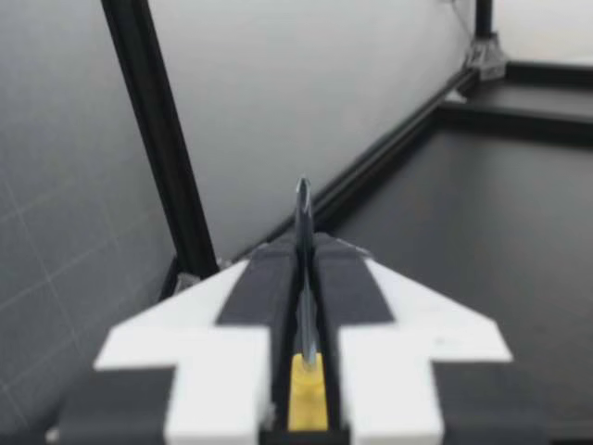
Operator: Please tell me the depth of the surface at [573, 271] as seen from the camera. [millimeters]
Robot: 441
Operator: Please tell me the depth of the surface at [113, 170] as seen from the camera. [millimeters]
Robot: 393
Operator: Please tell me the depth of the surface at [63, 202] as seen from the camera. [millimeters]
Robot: 367
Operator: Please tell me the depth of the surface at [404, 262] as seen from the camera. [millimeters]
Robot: 479
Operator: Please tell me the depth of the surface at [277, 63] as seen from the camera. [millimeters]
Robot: 486
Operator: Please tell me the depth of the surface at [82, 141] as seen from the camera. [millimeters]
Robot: 367
